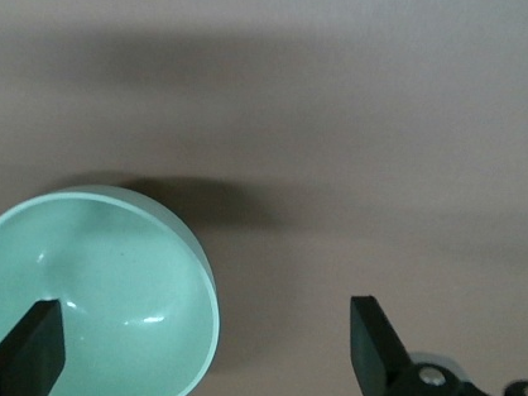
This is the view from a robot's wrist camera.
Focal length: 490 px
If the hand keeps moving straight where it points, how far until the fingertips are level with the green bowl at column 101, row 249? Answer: 0.132 metres
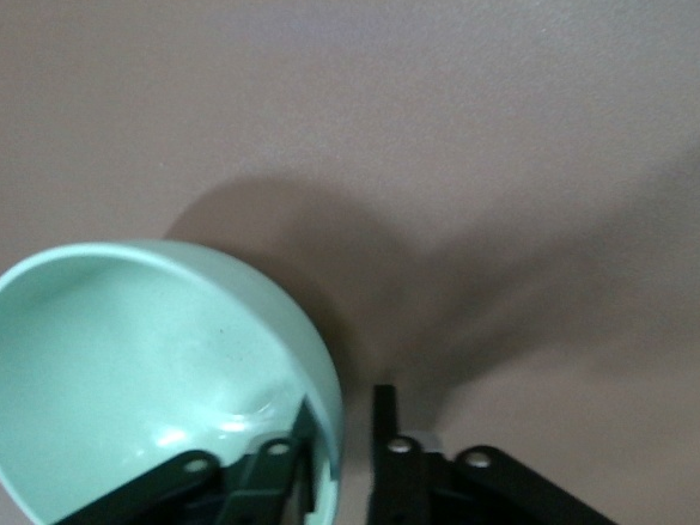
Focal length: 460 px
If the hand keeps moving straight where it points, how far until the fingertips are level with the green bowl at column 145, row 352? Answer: 0.022 metres
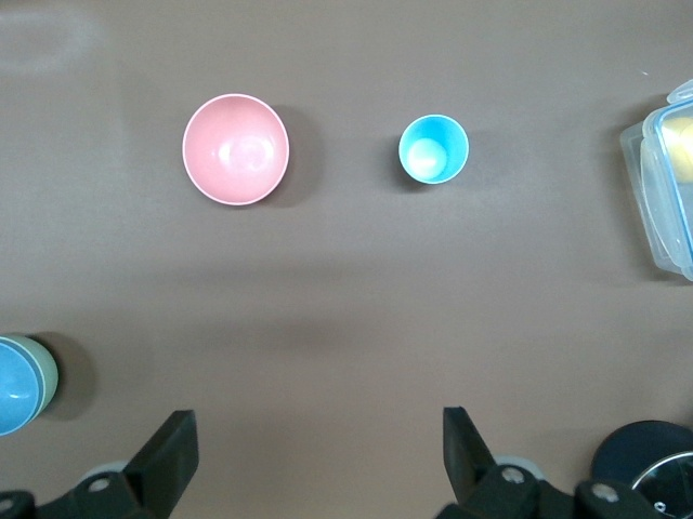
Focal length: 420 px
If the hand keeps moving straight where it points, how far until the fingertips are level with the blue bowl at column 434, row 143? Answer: 0.397 metres
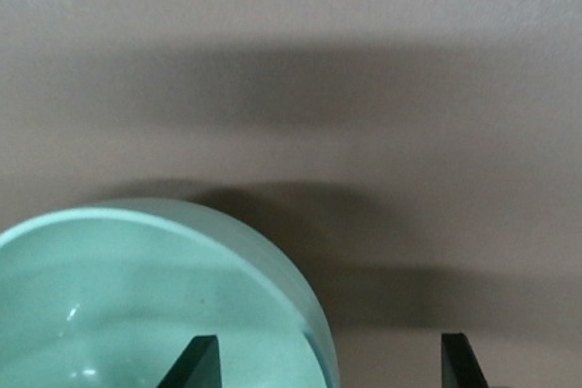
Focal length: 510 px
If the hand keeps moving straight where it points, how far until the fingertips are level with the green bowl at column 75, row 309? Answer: 0.044 metres
